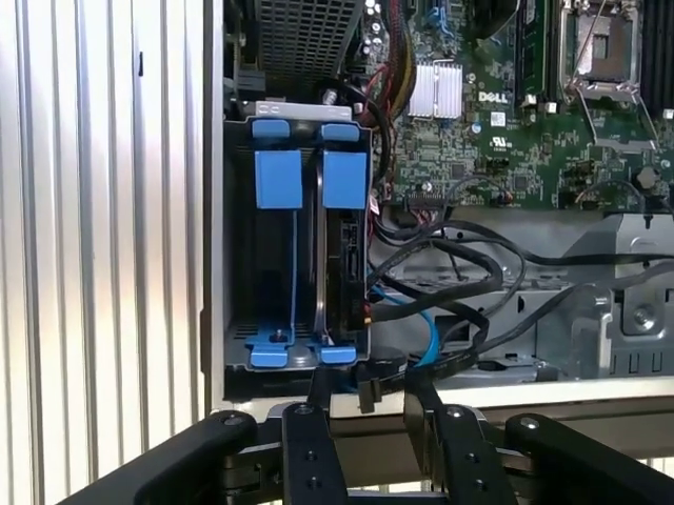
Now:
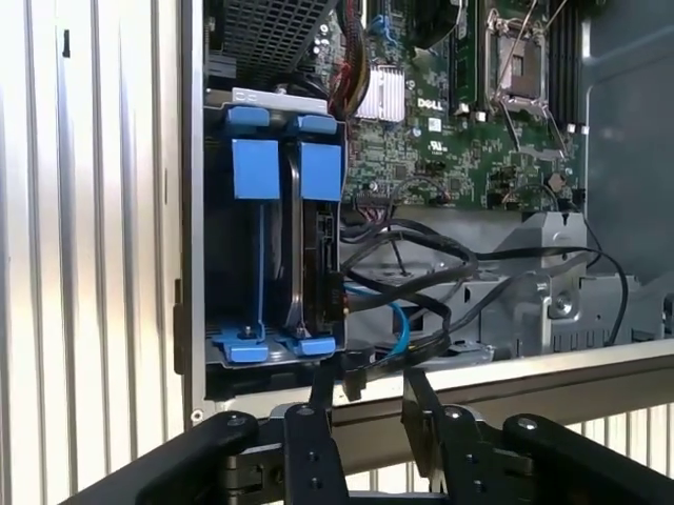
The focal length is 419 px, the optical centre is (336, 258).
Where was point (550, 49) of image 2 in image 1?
[644, 24]
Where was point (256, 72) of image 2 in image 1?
[302, 78]
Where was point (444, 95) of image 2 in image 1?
[510, 86]
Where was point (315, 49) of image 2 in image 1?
[365, 50]
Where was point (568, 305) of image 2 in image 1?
[649, 320]
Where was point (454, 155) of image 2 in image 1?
[520, 151]
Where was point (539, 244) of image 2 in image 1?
[612, 250]
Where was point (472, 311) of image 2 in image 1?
[524, 323]
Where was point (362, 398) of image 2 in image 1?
[378, 410]
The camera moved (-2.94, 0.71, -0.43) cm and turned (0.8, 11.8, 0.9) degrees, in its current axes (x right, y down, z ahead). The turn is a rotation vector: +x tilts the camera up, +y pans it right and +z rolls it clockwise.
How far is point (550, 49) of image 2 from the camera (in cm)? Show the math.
Same point in image 1: (644, 24)
Lens distortion: small
Corrected for the turn = (644, 24) rotated by (-0.8, -11.8, -0.9) degrees = (522, 54)
Disparity in x = 522 − 550 = -28 px
Pixels from centre = 522 − 336 = 186 px
Depth = (focal length × move right − pixels from centre × move ahead) / disparity = (419 × (-2.94) − 186 × (-0.43)) / (-28) = (-1231.86 − (-79.98)) / (-28) = -1151.88 / (-28) = 41.1 cm
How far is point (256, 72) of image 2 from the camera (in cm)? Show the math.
Same point in image 1: (302, 78)
Lens distortion: small
Corrected for the turn = (302, 78) rotated by (-0.8, -11.8, -0.9) degrees = (210, 79)
Disparity in x = 210 − 256 = -46 px
Pixels from centre = 210 − 336 = -126 px
Depth = (focal length × move right − pixels from centre × move ahead) / disparity = (419 × (-2.94) − (-126) × (-0.43)) / (-46) = (-1231.86 − 54.18) / (-46) = -1286.04 / (-46) = 28.0 cm
